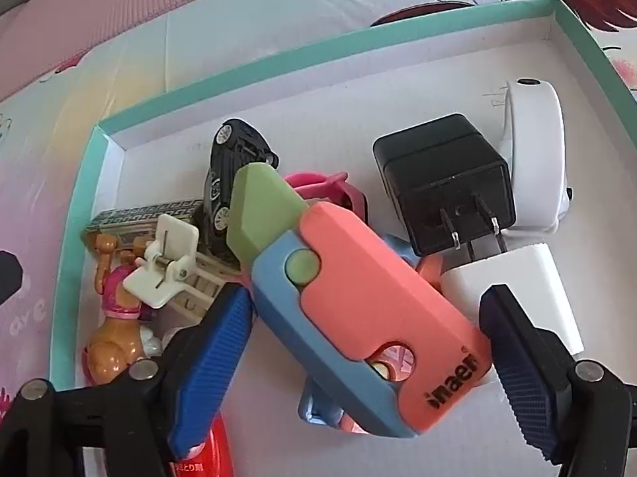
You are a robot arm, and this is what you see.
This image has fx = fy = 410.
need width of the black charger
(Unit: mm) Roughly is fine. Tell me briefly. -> About 40 mm, judging by the image.
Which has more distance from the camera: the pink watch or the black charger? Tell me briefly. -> The pink watch.
